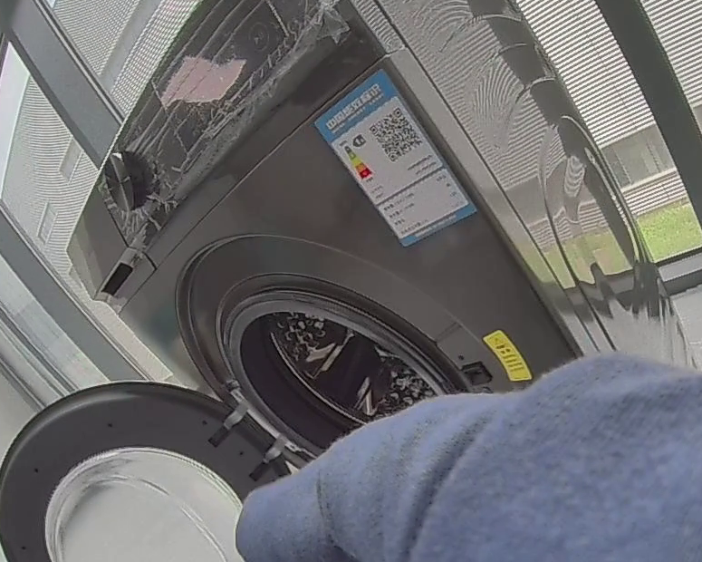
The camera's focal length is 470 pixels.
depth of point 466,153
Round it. 30 cm
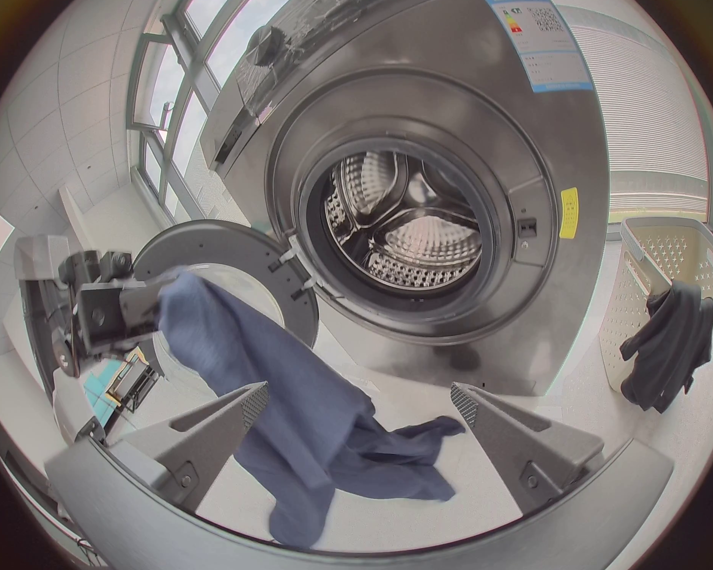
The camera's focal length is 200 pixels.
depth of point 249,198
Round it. 35 cm
